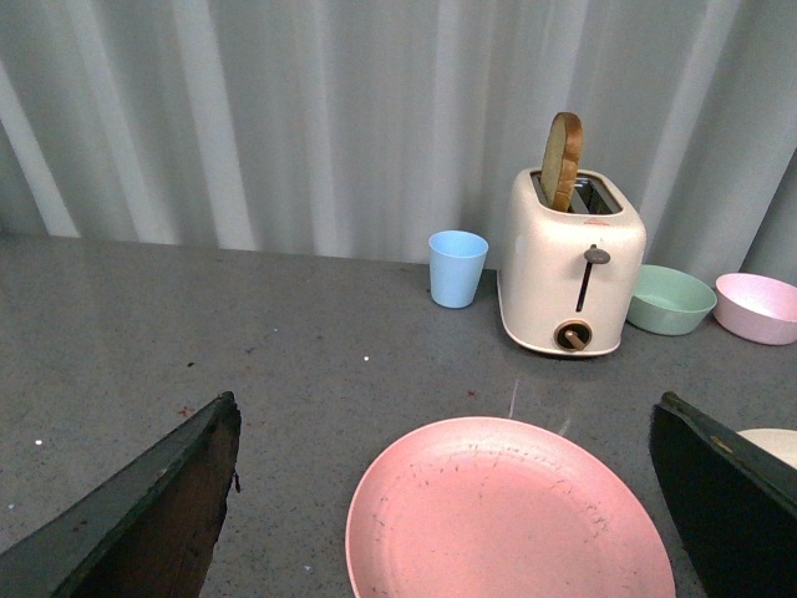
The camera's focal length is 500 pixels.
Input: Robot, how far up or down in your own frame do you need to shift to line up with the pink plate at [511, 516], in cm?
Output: Down: 28 cm
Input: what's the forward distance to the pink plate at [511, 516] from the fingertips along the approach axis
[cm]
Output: 18 cm
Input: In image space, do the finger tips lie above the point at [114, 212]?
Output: No
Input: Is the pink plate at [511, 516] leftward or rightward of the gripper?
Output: Right
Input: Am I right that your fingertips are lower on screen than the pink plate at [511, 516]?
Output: No
